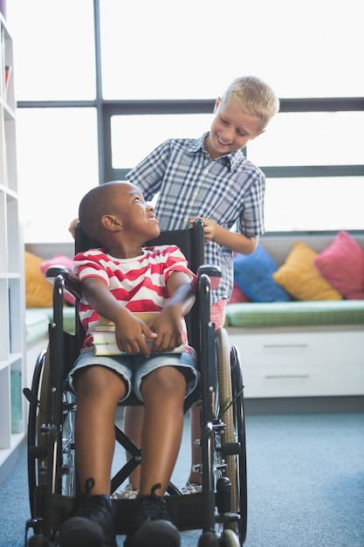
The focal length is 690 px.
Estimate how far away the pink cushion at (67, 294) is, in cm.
411.9
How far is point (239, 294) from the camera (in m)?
4.211
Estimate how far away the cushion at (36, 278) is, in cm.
406.2
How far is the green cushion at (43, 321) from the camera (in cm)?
346.1
